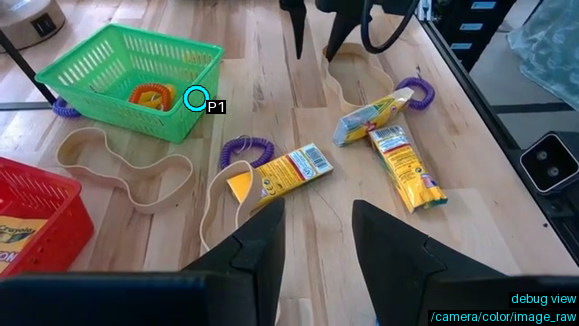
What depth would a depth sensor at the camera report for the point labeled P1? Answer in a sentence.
The distance from the camera to the point labeled P1 comes out to 11.9 in.

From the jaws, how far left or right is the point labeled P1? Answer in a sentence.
In the left-right direction, the point labeled P1 is displaced from the claw by 4.3 in to the left.

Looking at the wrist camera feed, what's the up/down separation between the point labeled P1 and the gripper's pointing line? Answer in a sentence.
In the gripper's frame, the point labeled P1 sits relative to its pointing line, up or down, at 0.7 in up.

